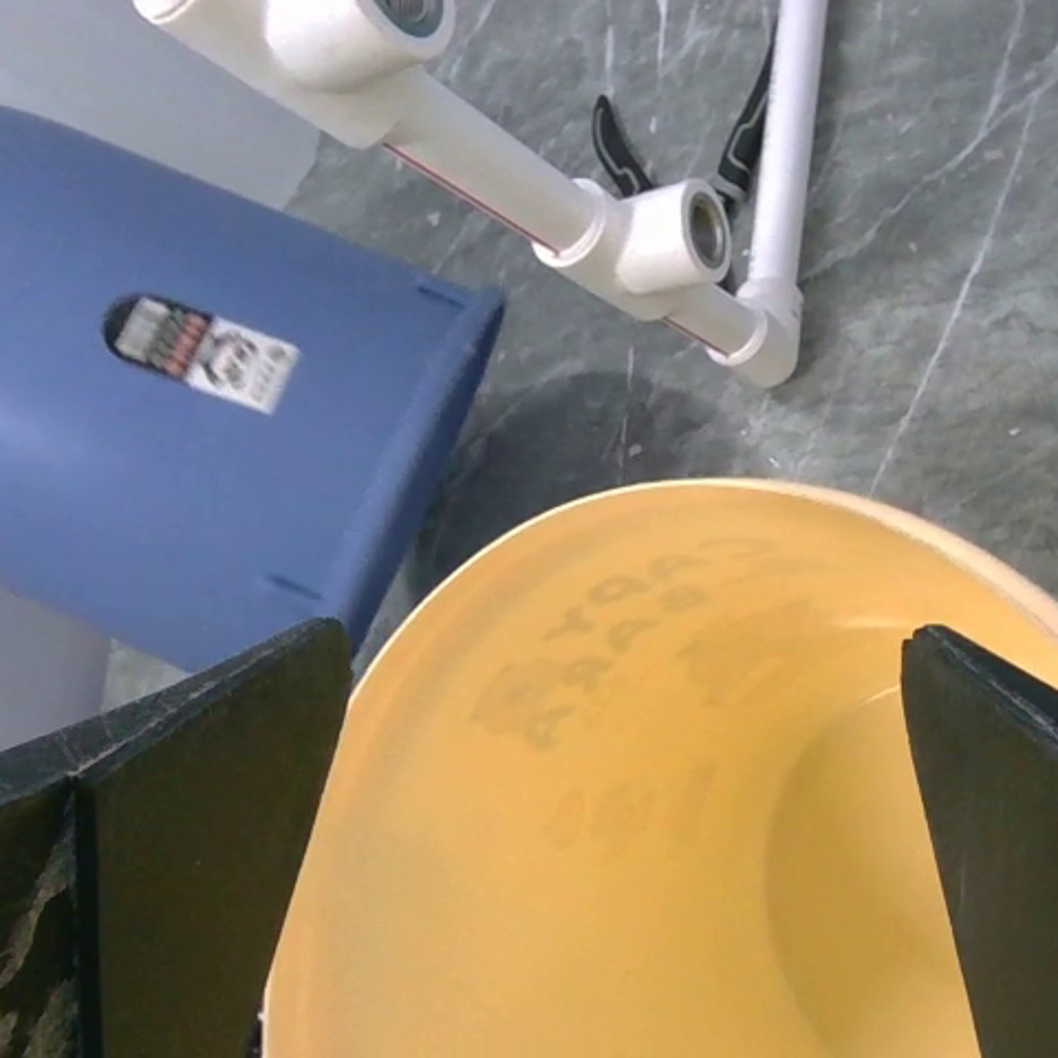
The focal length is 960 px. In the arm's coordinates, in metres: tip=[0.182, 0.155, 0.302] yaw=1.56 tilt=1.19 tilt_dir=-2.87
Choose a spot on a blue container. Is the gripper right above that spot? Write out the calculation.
Blue container: at (76, 364)
Going straight down, the gripper lands at: (1056, 709)
Offset right in the image ≈ -0.295 m
Offset up in the image ≈ 0.129 m
Image right, in the arm's axes = (cos(yaw), sin(yaw)) = (cos(1.56), sin(1.56)) = (0.011, 1.000)
Image up, in the arm's axes = (-sin(yaw), cos(yaw)) = (-1.000, 0.011)
Move = offset right * image right + offset up * image up = -0.295 * (0.011, 1.000) + 0.129 * (-1.000, 0.011) = (-0.132, -0.294) m
Goal = tip + move = (0.182, 0.155) + (-0.132, -0.294) = (0.050, -0.139) m
Length of the move = sqrt((-0.132)^2 + (-0.294)^2) = 0.322 m
Lined up (within 0.02 m)? 0.322 >= 0.02, so no
